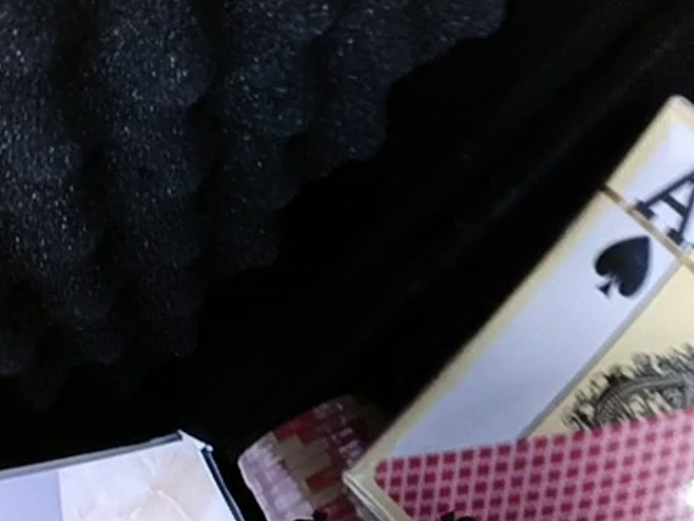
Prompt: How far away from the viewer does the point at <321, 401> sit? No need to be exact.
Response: 13 centimeters

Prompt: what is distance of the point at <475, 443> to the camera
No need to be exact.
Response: 10 centimeters

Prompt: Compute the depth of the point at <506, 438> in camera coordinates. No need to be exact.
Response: 10 centimeters

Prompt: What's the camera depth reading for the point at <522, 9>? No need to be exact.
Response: 11 centimeters

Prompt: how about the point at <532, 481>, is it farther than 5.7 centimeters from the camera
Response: yes

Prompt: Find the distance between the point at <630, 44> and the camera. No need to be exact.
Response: 10 centimeters

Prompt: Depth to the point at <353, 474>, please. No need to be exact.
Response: 11 centimeters

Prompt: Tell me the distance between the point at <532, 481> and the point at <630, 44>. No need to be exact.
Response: 8 centimeters

